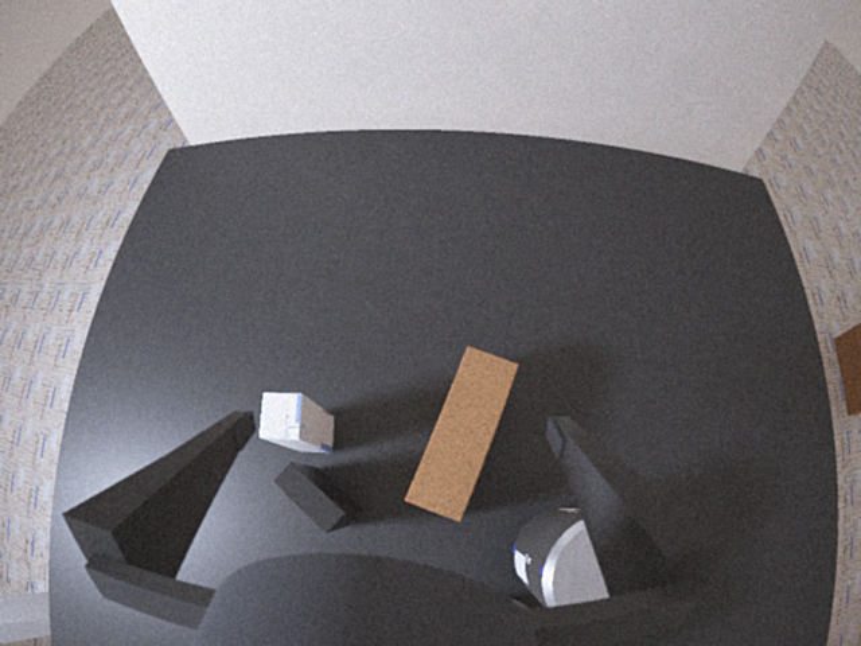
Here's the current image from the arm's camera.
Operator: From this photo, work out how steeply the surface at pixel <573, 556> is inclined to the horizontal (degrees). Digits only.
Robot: 0
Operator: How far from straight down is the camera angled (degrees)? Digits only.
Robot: 23
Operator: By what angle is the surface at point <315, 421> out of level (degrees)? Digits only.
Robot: 90
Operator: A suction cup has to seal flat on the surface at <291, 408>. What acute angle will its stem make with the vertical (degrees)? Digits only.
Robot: 0
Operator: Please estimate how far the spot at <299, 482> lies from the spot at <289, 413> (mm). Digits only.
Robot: 48
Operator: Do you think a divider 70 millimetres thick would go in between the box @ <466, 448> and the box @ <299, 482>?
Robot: No.
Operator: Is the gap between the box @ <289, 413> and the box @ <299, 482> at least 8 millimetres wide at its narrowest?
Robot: Yes.
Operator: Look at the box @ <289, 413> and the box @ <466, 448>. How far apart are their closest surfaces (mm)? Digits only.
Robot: 75
